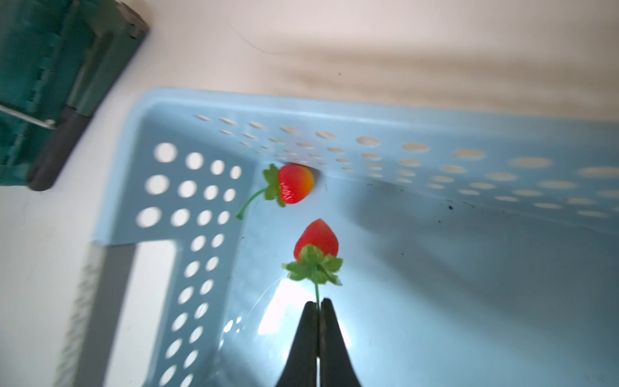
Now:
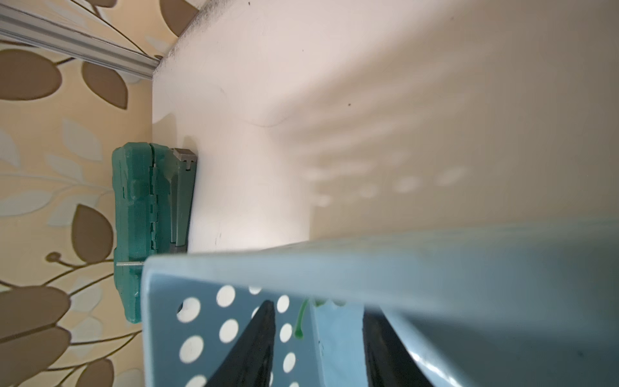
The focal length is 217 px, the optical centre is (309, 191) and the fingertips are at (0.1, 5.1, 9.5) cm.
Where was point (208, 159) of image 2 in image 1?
[163, 40]
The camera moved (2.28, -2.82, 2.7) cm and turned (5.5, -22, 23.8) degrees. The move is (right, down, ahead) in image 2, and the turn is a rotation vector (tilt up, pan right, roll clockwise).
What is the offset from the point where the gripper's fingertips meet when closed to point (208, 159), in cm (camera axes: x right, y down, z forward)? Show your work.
Same point in image 1: (163, 40)
Lens distortion: small, but non-square pixels can throw off triangulation
Depth by eye ≈ 23.6 cm
Right of the camera ≈ -11.0 cm
Down from the camera ≈ -3.3 cm
Offset = (right, down, depth) - fingertips = (-11.0, -3.3, 23.6) - (0.1, 5.1, 9.5) = (-11.1, -8.4, 14.1) cm
Between the fingers? no
